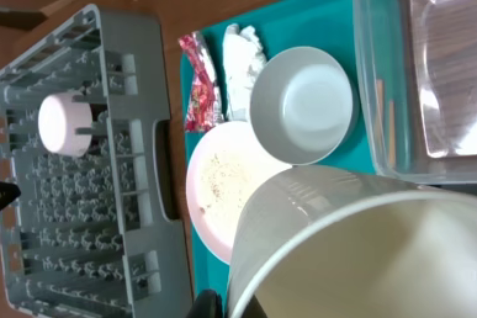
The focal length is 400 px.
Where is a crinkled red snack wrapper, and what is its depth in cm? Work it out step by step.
Location: (202, 117)
Edges: (198, 32), (204, 130)
Apparent size = sqrt((204 - 198)**2 + (130 - 32)**2) = 98 px
True size ~ 12.7 cm
Depth = focal length * true size / apparent size = 400 * 12.7 / 98 = 51.8 cm
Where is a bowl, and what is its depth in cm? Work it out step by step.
Location: (301, 110)
Edges: (262, 145), (341, 66)
Apparent size = sqrt((341 - 262)**2 + (145 - 66)**2) = 112 px
True size ~ 11.4 cm
Depth = focal length * true size / apparent size = 400 * 11.4 / 112 = 40.7 cm
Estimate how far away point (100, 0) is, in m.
0.72
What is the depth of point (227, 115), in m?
0.52
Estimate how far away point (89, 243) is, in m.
0.73
